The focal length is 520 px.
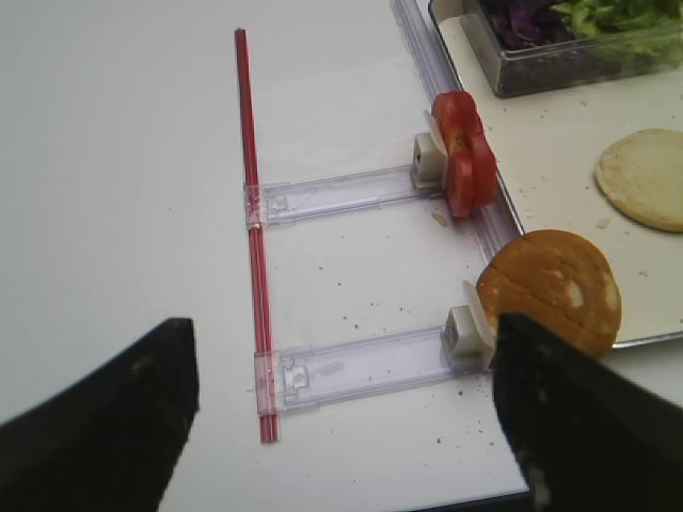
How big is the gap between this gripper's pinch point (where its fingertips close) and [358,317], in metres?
0.23

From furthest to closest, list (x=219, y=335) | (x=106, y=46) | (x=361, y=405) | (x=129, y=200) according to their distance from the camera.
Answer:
(x=106, y=46)
(x=129, y=200)
(x=219, y=335)
(x=361, y=405)

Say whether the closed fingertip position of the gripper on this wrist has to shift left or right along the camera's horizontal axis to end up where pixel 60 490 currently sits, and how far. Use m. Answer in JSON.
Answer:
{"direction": "left", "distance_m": 0.036}

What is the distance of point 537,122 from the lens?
433mm

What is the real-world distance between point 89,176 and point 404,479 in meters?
0.34

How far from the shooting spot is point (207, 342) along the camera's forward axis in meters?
0.35

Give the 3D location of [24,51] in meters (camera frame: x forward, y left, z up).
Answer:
(0.538, 0.326, 0.183)

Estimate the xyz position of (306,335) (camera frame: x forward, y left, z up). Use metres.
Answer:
(0.348, 0.024, -0.070)

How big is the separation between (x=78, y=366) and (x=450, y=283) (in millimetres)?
256

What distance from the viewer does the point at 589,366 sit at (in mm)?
91

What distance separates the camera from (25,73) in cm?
51.9

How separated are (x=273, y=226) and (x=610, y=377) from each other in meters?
0.33

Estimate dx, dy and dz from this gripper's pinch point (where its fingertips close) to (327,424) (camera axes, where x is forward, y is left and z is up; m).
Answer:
(0.196, 0.011, -0.089)

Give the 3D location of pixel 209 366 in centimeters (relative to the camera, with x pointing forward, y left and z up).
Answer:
(34.2, 8.7, -8.8)

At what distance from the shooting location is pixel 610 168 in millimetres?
394

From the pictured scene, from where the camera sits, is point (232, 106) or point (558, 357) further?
point (232, 106)

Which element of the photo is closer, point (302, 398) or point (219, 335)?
point (302, 398)

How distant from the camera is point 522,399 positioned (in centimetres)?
10.4

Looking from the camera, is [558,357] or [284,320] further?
[284,320]

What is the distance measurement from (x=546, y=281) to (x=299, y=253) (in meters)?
0.17

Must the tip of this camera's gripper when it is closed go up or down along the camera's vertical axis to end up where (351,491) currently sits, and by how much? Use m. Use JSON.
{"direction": "down", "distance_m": 0.119}

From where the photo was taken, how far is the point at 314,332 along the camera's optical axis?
1.146ft

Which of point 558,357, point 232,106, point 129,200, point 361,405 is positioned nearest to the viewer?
point 558,357

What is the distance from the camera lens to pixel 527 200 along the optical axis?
392 mm

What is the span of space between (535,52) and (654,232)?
16.2cm

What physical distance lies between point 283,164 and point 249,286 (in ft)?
0.37

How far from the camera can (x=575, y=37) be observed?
0.46 meters
